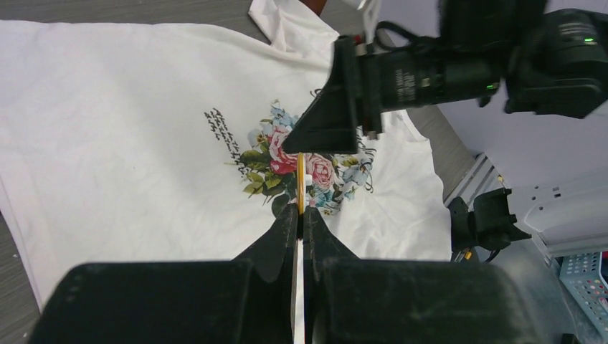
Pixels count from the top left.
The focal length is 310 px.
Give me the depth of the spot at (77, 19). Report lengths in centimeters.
~40.4 cm

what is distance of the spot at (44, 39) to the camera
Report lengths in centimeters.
~37.3 cm

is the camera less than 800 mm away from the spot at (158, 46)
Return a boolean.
true

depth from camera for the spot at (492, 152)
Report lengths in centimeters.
~79.0 cm

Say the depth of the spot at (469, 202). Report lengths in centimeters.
~69.0 cm

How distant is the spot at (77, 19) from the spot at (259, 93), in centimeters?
~25.8 cm

